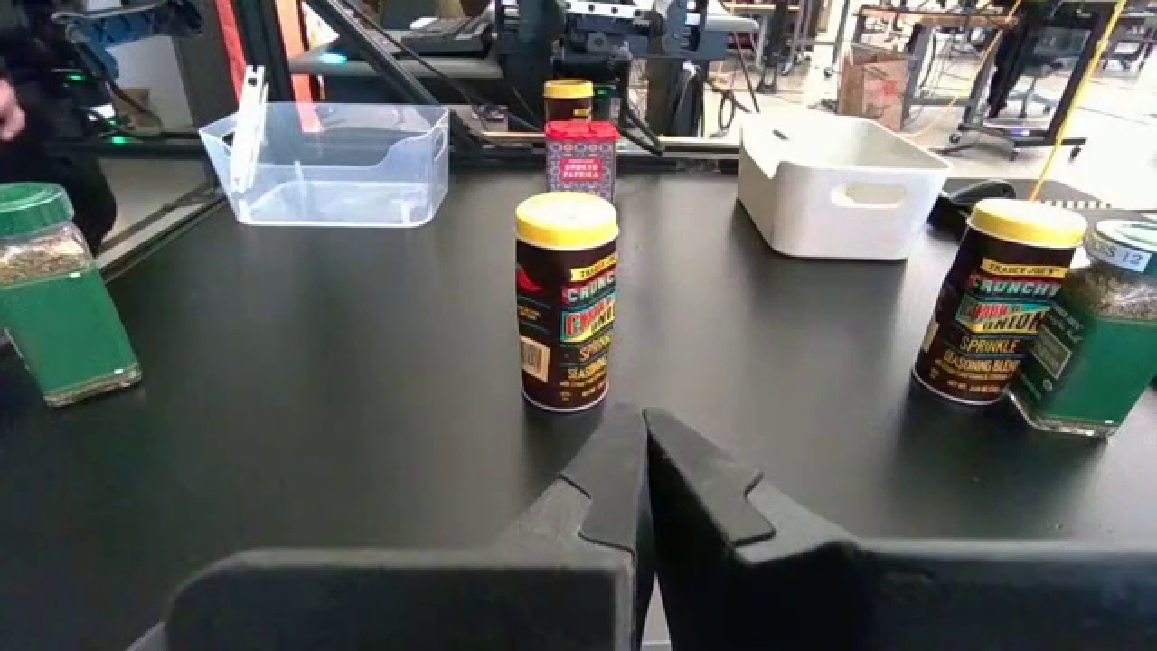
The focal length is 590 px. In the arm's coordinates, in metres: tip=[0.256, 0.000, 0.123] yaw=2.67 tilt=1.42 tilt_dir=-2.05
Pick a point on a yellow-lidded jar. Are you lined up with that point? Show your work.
Yellow-lidded jar: pixel (564, 219)
Going straight down, the gripper lands: below the image
Offset right in the image ≈ -0.021 m
Offset up in the image ≈ 0.179 m
Image right, in the arm's axes = (cos(yaw), sin(yaw)) = (cos(2.67), sin(2.67)) = (-0.891, 0.454)
Image up, in the arm's axes = (-sin(yaw), cos(yaw)) = (-0.454, -0.891)
Move = offset right × image right + offset up × image up = -0.021 × (-0.891, 0.454) + 0.179 × (-0.454, -0.891) = (-0.063, -0.169) m
Goal = tip + move = (0.256, 0.000) + (-0.063, -0.169) = (0.193, -0.169) m
Distance to move = √((-0.063)² + (-0.169)²) = 0.180 m
Lined up (within 0.02 m)? 0.180 ≥ 0.02, so no
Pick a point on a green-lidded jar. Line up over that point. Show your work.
Green-lidded jar: pixel (58, 310)
Going straight down, the gripper lands: below the image
Offset right in the image ≈ -0.279 m
Offset up in the image ≈ 0.177 m
Image right, in the arm's axes = (cos(yaw), sin(yaw)) = (cos(2.67), sin(2.67)) = (-0.891, 0.454)
Image up, in the arm's axes = (-sin(yaw), cos(yaw)) = (-0.454, -0.891)
Move = offset right × image right + offset up × image up = -0.279 × (-0.891, 0.454) + 0.177 × (-0.454, -0.891) = (0.168, -0.284) m
Goal = tip + move = (0.256, 0.000) + (0.168, -0.284) = (0.424, -0.284) m
Distance to move = √(0.168² + (-0.284)²) = 0.330 m
Already lined up (within 0.02 m)? 0.330 ≥ 0.02, so no
